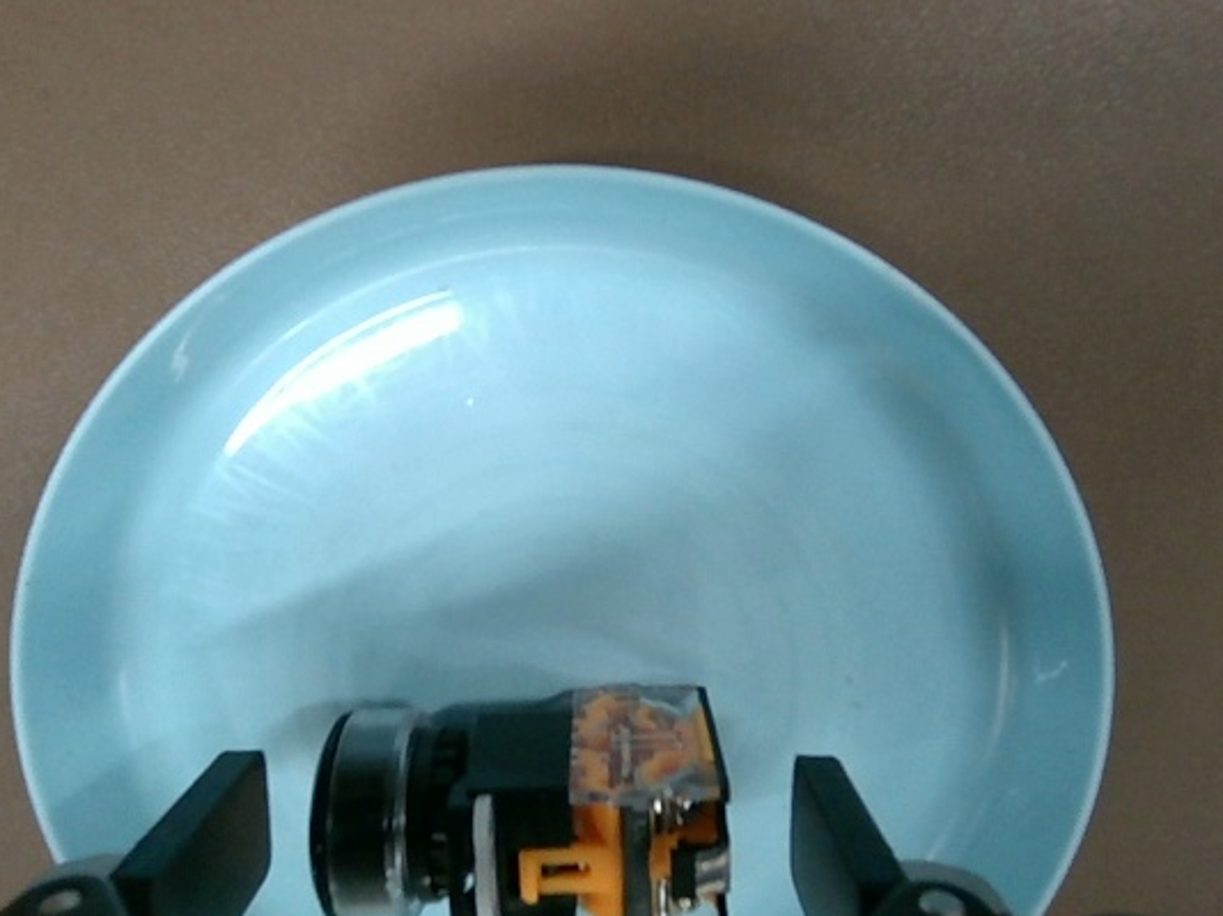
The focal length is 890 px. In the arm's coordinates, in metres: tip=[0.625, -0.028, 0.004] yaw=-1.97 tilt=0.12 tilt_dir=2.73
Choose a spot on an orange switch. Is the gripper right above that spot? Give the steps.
Orange switch: at (524, 823)
Spot straight below the gripper: (529, 803)
Offset right in the image ≈ 0.001 m
Offset up in the image ≈ 0.012 m, ignoring height (the point only appears below the landing spot because of the viewpoint)
Image right, in the arm's axes = (cos(yaw), sin(yaw)) = (cos(-1.97), sin(-1.97)) = (-0.389, -0.921)
Image up, in the arm's axes = (-sin(yaw), cos(yaw)) = (0.921, -0.389)
Move = offset right · image right + offset up · image up = 0.001 · (-0.389, -0.921) + 0.012 · (0.921, -0.389) = (0.011, -0.006) m
Target = tip + move = (0.625, -0.028) + (0.011, -0.006) = (0.636, -0.034) m
Distance to move = √(0.011² + (-0.006)²) = 0.013 m
Lined up (within 0.02 m)? 0.013 < 0.02, so yes
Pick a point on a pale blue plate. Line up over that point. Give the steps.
Pale blue plate: at (533, 412)
Spot straight below the gripper: (529, 803)
Offset right in the image ≈ 0.003 m
Offset up in the image ≈ 0.073 m
Image right, in the arm's axes = (cos(yaw), sin(yaw)) = (cos(-1.97), sin(-1.97)) = (-0.389, -0.921)
Image up, in the arm's axes = (-sin(yaw), cos(yaw)) = (0.921, -0.389)
Move = offset right · image right + offset up · image up = 0.003 · (-0.389, -0.921) + 0.073 · (0.921, -0.389) = (0.066, -0.031) m
Target = tip + move = (0.625, -0.028) + (0.066, -0.031) = (0.691, -0.059) m
Distance to move = √(0.066² + (-0.031)²) = 0.073 m
Lined up before the move (within 0.02 m)? 0.073 ≥ 0.02, so no
